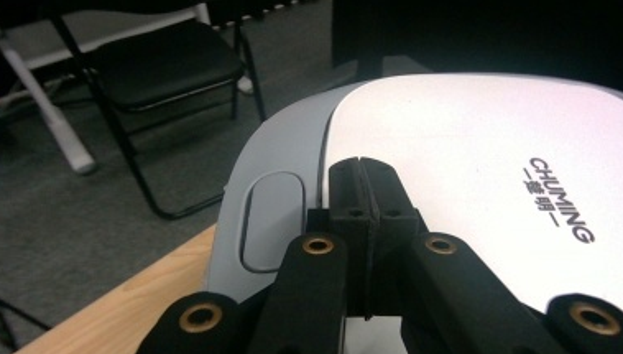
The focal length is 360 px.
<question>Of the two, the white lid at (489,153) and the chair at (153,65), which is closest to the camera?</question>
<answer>The white lid</answer>
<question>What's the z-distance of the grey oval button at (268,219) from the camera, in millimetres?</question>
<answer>About 120mm</answer>
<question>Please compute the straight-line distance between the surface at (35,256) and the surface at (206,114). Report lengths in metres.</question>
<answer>About 0.759m</answer>
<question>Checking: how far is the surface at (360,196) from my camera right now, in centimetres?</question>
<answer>About 8.5cm</answer>
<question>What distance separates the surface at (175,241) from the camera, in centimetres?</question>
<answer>About 110.1cm</answer>
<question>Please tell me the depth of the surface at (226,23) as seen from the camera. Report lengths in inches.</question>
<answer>About 80.8in</answer>
